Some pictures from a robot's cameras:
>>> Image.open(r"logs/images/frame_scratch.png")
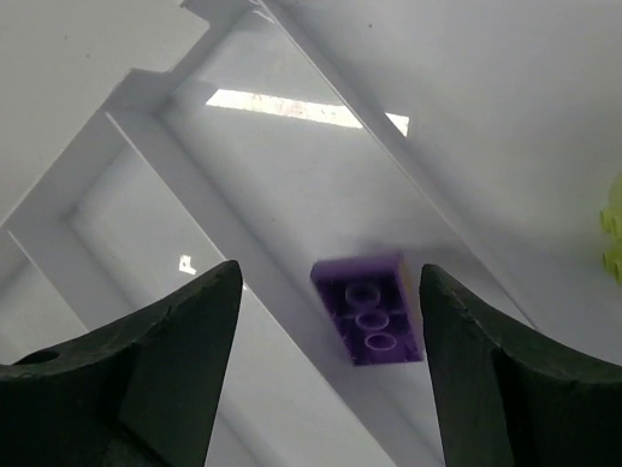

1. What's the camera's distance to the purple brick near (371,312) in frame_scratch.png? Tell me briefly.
Maybe 7.1 inches.
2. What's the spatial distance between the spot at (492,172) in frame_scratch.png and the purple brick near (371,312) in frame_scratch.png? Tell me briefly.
approx 2.9 inches
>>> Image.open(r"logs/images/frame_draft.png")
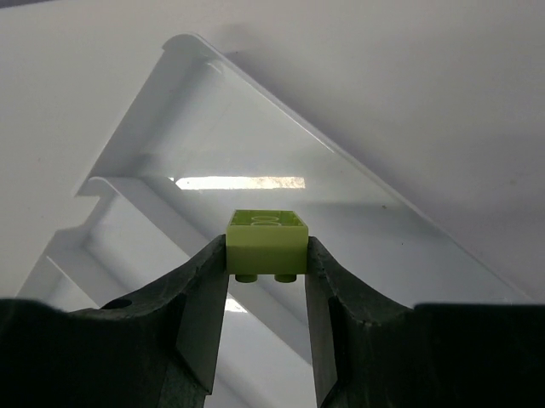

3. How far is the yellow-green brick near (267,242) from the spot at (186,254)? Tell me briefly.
approx 4.4 inches
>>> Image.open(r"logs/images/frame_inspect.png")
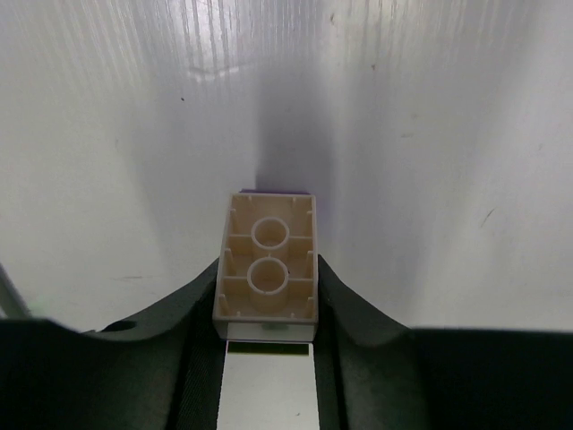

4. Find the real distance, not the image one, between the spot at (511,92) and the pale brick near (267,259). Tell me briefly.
approx 4.3 inches
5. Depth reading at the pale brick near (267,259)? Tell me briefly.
Close to 4.5 inches.
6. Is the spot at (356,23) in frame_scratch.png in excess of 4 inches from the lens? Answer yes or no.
Yes
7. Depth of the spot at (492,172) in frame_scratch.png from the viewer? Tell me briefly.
Close to 7.3 inches.
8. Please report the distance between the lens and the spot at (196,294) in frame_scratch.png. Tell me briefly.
Its depth is about 4.6 inches.
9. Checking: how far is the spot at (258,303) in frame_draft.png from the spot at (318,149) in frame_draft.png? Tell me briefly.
Roughly 4.6 inches.
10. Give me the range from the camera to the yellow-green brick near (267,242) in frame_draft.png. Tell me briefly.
5.2 inches or so.
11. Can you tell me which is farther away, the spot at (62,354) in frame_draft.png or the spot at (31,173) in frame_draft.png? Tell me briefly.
The spot at (31,173) in frame_draft.png is farther.
